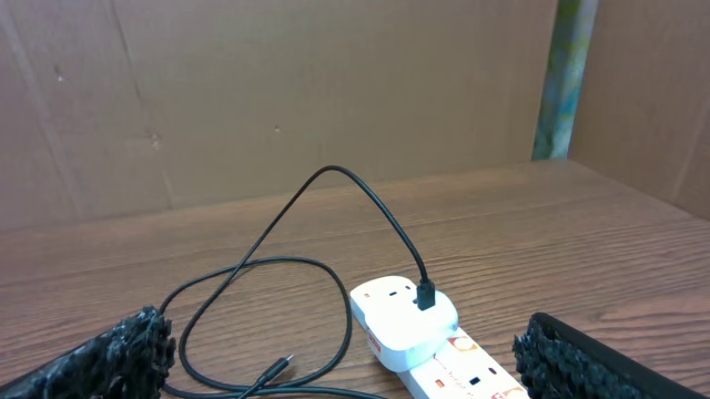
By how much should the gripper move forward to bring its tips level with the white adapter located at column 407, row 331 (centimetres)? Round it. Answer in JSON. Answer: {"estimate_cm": 13}
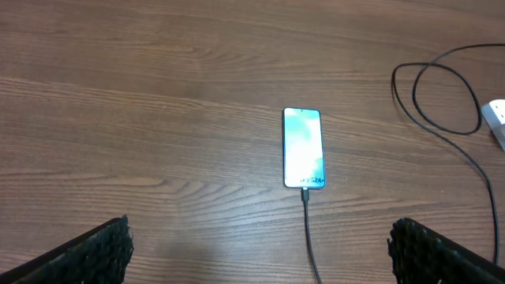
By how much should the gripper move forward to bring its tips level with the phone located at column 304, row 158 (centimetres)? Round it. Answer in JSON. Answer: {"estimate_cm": 34}
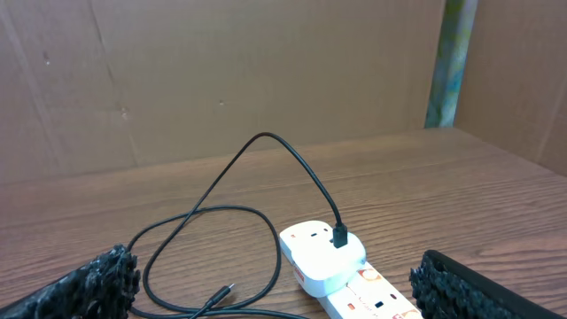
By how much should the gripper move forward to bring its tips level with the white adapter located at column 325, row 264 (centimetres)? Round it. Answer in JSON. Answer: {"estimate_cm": 13}
